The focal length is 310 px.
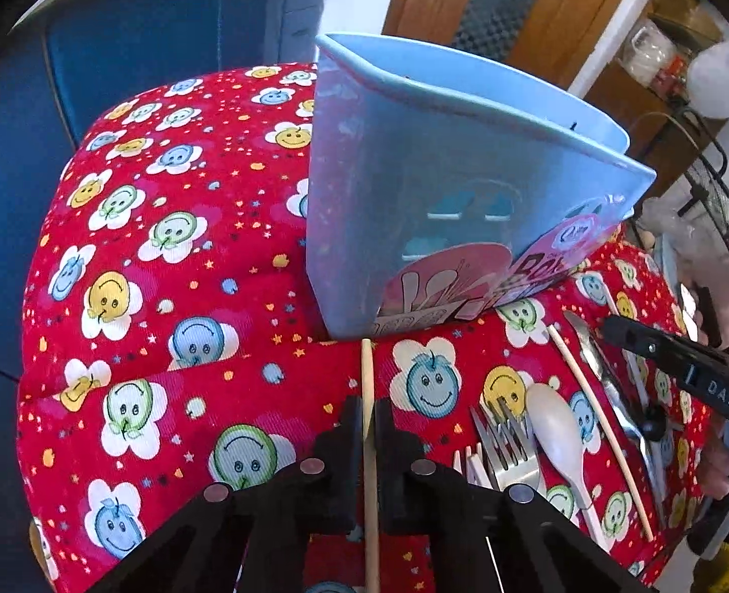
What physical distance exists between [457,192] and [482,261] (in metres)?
0.036

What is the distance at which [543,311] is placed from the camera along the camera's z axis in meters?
0.169

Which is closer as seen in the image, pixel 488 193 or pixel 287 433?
pixel 488 193

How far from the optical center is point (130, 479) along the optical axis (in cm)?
8.7

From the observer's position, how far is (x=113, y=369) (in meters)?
0.112

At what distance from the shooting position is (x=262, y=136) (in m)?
0.199

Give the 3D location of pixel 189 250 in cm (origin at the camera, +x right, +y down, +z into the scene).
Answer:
(-9.1, -2.6, 14.4)

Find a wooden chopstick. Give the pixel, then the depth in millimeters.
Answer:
(367, 368), 130 millimeters

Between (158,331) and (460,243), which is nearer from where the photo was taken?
(460,243)

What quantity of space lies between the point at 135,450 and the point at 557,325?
0.233 meters

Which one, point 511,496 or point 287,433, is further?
point 287,433

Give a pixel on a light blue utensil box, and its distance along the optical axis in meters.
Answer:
(459, 201), 0.079 meters

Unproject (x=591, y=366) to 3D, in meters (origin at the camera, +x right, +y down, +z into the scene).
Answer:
(0.141, 0.040, 0.152)

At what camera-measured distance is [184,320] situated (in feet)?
0.442

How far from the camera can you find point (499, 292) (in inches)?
5.62

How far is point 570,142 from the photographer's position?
0.208ft

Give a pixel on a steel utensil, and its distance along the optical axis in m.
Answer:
[605, 368], 0.154 m

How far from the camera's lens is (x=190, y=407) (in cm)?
10.9

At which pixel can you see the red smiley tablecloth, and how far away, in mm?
(141, 302), 129 mm

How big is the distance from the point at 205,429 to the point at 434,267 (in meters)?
0.108

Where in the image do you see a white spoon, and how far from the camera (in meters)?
[555,428], 0.123 meters
